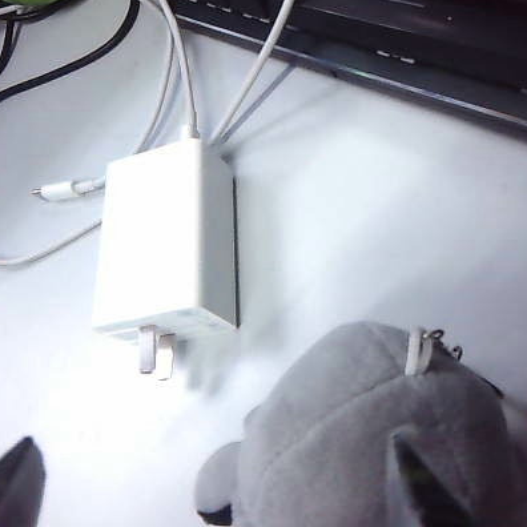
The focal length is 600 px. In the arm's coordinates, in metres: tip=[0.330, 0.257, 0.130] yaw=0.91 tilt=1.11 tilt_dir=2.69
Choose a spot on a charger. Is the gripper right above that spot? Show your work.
Charger: at (165, 266)
Where the gripper would land: (287, 465)
Error right in the picture ~ -0.061 m
Error up in the picture ~ 0.068 m
Picture right, in the arm's axes = (cos(yaw), sin(yaw)) = (cos(0.91), sin(0.91)) = (0.614, 0.790)
Picture up, in the arm's axes = (-sin(yaw), cos(yaw)) = (-0.790, 0.614)
Move = error right * picture right + error up * picture up = -0.061 * (0.614, 0.790) + 0.068 * (-0.790, 0.614) = (-0.091, -0.006) m
Goal = tip + move = (0.330, 0.257) + (-0.091, -0.006) = (0.239, 0.251) m
Distance to move = sqrt((-0.091)**2 + (-0.006)**2) = 0.091 m
Lined up (within 0.02 m)? 0.091 >= 0.02, so no
